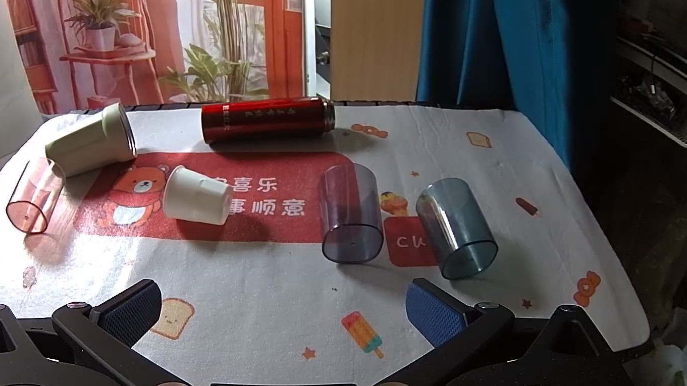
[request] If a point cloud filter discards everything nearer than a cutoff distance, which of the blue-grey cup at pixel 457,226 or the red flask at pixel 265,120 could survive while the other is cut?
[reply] the red flask
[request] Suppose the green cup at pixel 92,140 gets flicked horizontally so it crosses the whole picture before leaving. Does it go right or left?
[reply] right
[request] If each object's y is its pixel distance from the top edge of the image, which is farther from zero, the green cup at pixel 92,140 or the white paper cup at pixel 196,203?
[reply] the white paper cup
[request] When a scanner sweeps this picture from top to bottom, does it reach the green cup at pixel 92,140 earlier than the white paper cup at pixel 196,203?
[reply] yes
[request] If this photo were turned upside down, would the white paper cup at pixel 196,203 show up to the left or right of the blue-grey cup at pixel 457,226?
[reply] right
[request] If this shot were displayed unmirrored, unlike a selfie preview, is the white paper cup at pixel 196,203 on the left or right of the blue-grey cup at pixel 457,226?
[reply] left
